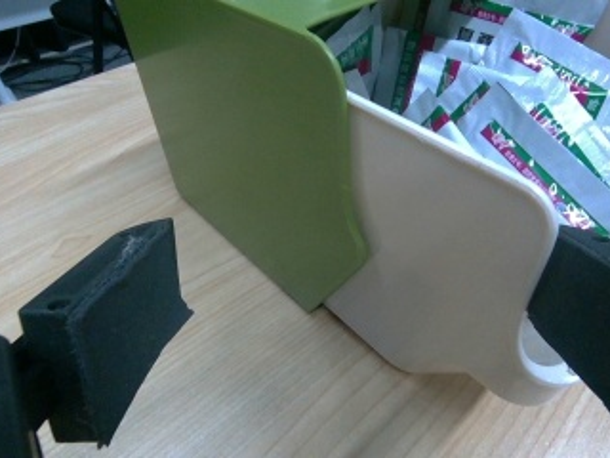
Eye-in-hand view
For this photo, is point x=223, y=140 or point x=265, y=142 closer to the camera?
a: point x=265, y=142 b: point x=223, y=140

a

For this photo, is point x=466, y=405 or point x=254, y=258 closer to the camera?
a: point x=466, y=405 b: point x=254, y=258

a

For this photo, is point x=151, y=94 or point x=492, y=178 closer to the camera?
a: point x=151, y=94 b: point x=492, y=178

b

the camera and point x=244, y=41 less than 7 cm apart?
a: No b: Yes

a

